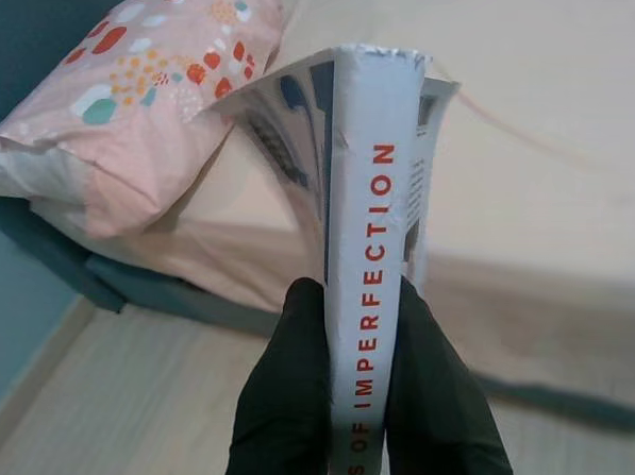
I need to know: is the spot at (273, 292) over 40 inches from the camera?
nope
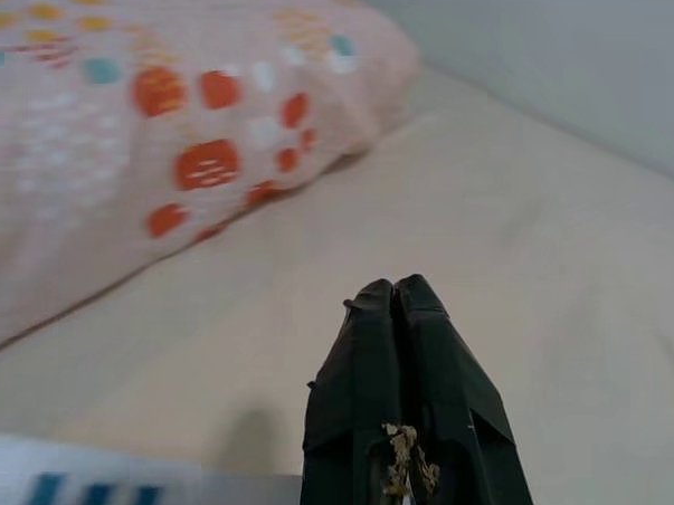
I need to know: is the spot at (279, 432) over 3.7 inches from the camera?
yep
